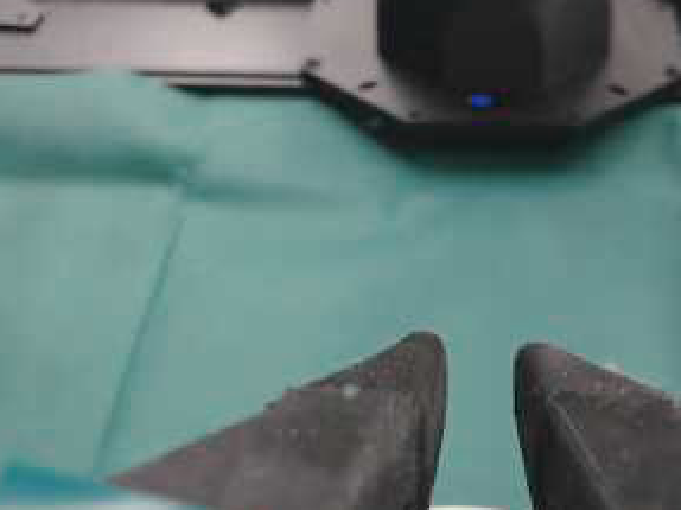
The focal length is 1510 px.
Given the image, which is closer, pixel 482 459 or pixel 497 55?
pixel 482 459

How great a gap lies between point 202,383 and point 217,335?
33 millimetres

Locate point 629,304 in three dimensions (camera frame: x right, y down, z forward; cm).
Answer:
(12.1, 2.1, 62.5)

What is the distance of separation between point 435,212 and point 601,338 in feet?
0.395

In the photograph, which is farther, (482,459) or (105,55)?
(105,55)

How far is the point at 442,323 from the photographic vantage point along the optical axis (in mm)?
615

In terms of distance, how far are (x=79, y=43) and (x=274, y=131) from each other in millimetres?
177

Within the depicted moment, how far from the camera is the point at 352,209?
0.697 m

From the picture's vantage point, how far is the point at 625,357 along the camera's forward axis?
0.592 metres

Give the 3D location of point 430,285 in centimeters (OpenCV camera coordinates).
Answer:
(3.8, 1.3, 64.2)

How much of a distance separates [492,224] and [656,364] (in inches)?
4.81

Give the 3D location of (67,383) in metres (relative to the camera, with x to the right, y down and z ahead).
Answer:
(-0.105, 0.050, 0.590)

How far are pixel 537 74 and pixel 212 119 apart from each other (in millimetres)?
165

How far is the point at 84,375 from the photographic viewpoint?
595 mm

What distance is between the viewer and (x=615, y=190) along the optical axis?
704mm

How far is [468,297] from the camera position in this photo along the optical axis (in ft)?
2.072

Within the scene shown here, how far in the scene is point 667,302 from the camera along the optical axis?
2.052 feet

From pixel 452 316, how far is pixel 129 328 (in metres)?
0.132

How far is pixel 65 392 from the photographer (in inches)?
23.05

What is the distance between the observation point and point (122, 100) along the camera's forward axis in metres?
0.769
